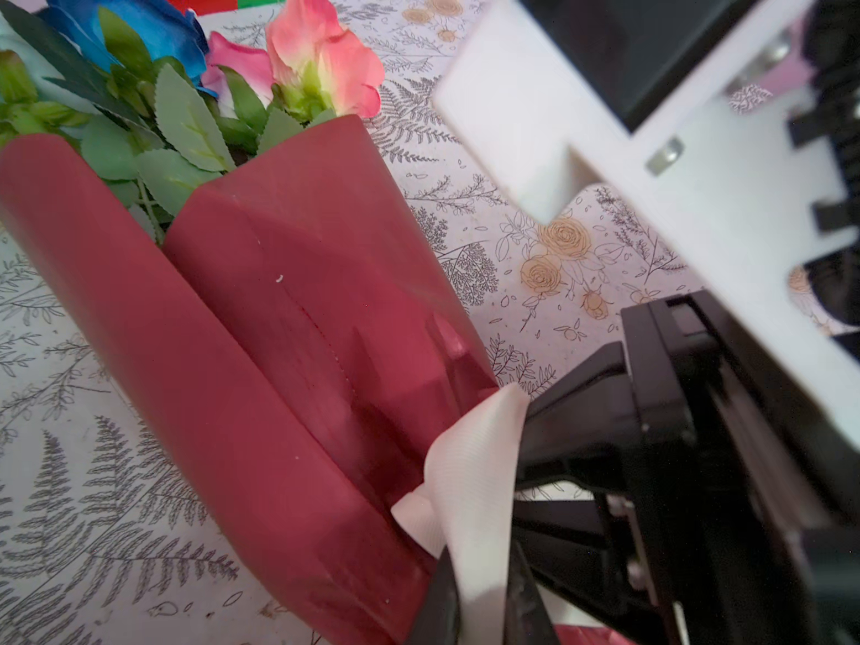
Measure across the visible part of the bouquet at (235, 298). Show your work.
Actual span: about 14.9 cm
Endpoints: (118, 382), (396, 185)
Apparent span = sqrt((396 - 118)^2 + (382 - 185)^2) = 341 px
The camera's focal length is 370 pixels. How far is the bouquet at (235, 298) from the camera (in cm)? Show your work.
Depth = focal length * actual span / apparent span = 370 * 14.9 / 341 = 16.2 cm
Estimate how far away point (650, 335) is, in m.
0.100
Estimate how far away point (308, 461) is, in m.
0.117
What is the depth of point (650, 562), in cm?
7.9
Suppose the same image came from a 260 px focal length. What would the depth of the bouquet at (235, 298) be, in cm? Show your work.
Depth = focal length * actual span / apparent span = 260 * 14.9 / 341 = 11.4 cm
